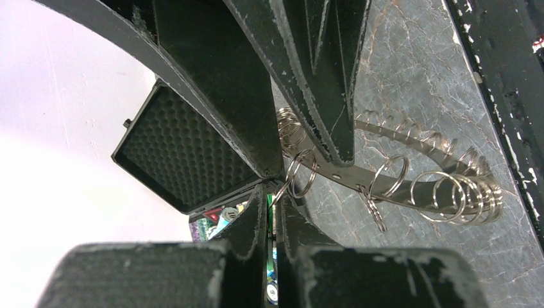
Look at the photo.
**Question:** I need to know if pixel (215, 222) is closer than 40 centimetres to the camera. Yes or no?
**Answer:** no

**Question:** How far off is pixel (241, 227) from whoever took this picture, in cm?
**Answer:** 9 centimetres

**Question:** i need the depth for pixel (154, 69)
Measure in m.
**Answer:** 0.11 metres

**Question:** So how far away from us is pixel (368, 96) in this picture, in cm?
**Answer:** 35 centimetres

